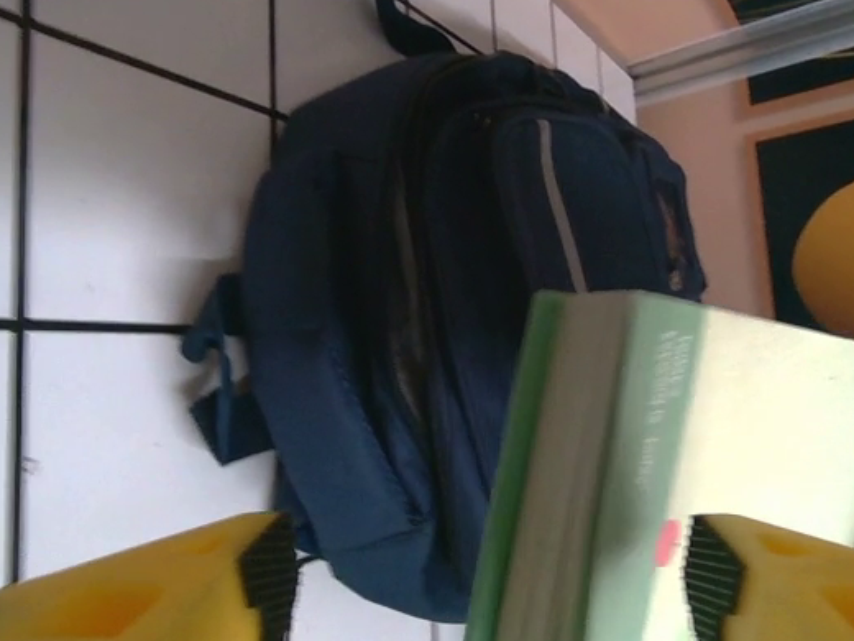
**Question:** Which sideways direction, left or right, would bring the gripper nearer to the book as the camera sees it?
**Answer:** right

**Question:** From the camera's view, which way should the gripper move to reach the book: right or left?
**Answer:** right

